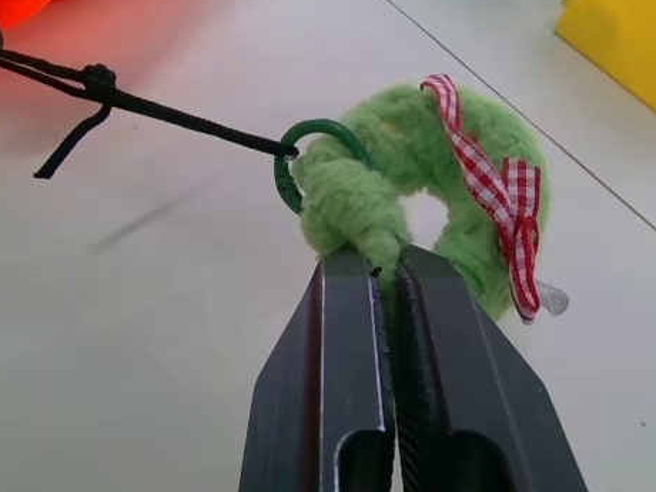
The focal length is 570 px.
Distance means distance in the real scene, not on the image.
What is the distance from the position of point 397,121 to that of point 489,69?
21.7 centimetres

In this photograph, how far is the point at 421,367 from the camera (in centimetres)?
6.7

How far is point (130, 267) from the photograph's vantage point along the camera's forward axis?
151 millimetres

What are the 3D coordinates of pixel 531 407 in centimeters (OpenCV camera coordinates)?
(2.3, 1.8, 6.4)

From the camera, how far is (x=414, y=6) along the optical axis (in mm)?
330

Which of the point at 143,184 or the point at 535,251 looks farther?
the point at 143,184

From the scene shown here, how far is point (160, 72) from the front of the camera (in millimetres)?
206

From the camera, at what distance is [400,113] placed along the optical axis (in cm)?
12.4

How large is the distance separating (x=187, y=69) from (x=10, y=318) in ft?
0.40

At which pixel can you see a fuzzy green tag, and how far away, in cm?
[421, 176], 12.3 cm

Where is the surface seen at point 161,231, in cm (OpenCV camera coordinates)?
(-4.8, -0.4, 16.1)

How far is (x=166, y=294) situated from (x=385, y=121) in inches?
2.88

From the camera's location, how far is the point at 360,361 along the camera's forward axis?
0.07 meters

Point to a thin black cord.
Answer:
(140, 109)

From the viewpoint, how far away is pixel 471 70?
0.30 meters

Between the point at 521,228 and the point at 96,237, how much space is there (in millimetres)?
110

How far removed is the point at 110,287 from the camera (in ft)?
0.48

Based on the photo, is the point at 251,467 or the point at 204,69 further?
the point at 204,69

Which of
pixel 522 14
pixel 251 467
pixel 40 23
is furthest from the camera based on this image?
pixel 522 14
